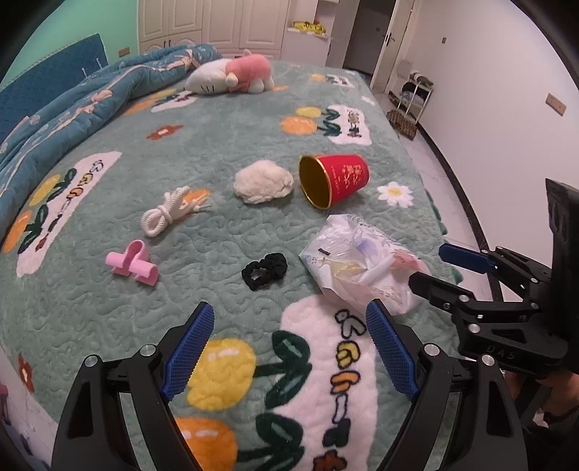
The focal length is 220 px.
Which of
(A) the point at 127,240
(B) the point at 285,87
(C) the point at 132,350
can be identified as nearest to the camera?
(C) the point at 132,350

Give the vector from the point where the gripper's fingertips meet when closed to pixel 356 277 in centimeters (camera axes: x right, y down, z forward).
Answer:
(5.8, -1.1, 5.0)

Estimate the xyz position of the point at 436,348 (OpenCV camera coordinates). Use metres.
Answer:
(0.060, 0.040, 0.069)

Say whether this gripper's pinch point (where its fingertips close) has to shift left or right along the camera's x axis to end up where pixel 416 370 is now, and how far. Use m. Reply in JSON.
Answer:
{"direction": "right", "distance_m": 0.047}

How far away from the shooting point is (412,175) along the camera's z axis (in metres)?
0.38

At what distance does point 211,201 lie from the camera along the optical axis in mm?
289

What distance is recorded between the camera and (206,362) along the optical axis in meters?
0.18

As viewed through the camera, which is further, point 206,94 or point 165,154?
point 206,94

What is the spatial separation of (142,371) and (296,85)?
0.84 metres

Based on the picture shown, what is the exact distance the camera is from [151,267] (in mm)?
206

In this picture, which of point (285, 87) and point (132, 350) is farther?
point (285, 87)

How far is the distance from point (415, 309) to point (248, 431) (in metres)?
0.21

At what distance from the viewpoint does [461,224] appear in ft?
3.86

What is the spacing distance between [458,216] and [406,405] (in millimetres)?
1554

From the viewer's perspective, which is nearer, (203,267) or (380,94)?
(203,267)

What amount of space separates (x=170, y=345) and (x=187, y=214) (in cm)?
23.0

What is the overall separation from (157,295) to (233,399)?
0.441ft

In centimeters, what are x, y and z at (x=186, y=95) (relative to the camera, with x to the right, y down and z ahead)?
(-34.0, -51.1, 55.2)

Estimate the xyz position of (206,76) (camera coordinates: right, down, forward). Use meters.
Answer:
(-0.244, -0.516, 0.482)

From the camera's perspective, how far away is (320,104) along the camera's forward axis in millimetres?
526

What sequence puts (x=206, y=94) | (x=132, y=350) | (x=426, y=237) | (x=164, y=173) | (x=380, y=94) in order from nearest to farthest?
(x=132, y=350) < (x=426, y=237) < (x=164, y=173) < (x=206, y=94) < (x=380, y=94)

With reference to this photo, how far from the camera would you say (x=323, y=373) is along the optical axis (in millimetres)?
183

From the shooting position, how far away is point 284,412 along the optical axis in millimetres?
159

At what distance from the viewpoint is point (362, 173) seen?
0.28 metres

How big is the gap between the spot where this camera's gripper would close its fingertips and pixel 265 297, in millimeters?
96

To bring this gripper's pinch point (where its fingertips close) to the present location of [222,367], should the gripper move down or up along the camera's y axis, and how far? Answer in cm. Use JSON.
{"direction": "down", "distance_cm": 7.4}

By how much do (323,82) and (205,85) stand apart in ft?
1.57
